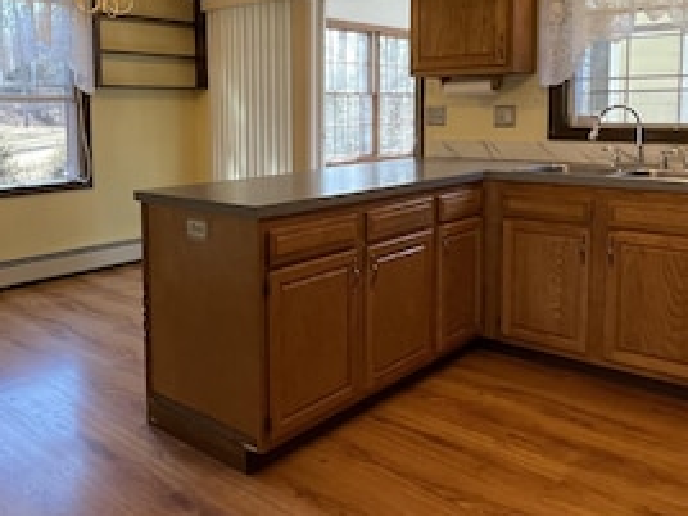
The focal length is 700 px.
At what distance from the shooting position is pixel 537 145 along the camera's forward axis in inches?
152

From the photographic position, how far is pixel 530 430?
2.81 metres

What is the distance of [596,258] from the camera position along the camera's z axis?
3.17 m

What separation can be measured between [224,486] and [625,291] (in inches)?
73.1

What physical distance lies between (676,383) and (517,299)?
0.71m

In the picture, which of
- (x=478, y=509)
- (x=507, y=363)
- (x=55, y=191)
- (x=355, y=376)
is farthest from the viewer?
(x=55, y=191)

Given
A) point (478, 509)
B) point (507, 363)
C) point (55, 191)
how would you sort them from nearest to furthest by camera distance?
point (478, 509)
point (507, 363)
point (55, 191)

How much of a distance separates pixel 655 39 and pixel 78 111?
3.70 metres

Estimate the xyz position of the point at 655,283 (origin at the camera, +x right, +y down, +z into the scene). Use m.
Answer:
(1.26, 0.08, 3.04)

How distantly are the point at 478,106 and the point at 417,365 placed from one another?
1.70m

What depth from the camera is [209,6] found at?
206 inches

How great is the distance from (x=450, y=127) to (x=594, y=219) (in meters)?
1.30

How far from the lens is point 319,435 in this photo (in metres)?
2.69

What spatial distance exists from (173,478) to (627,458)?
1.56 metres

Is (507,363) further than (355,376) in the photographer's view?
Yes

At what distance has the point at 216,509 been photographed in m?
2.21

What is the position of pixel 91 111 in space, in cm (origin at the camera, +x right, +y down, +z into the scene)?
(-186, -108, 486)

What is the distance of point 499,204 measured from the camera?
340 cm

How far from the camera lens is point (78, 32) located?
454 cm

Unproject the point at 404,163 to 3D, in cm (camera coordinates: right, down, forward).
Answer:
(31, -53, 375)

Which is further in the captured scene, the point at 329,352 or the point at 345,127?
the point at 345,127

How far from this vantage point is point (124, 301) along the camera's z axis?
4.31 m

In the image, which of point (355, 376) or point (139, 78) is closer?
point (355, 376)
